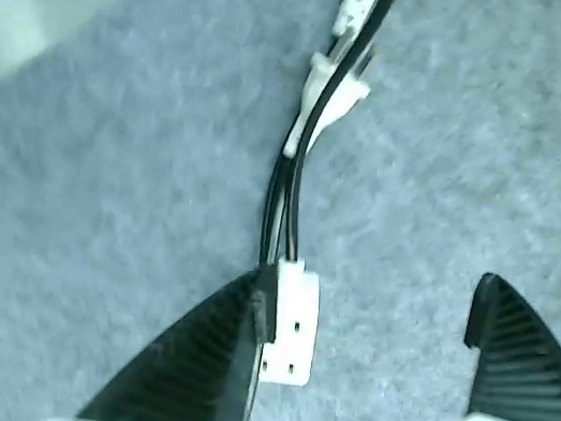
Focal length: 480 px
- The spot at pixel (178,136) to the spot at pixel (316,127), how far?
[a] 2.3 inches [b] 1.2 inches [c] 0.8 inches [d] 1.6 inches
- a
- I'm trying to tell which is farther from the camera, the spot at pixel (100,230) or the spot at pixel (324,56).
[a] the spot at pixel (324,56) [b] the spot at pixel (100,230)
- b
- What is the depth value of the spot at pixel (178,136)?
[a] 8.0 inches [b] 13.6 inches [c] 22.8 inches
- a
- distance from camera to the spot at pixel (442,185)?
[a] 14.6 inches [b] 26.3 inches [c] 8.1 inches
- c
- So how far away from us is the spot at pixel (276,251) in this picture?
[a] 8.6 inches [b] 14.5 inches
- a
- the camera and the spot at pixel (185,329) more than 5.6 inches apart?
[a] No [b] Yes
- a
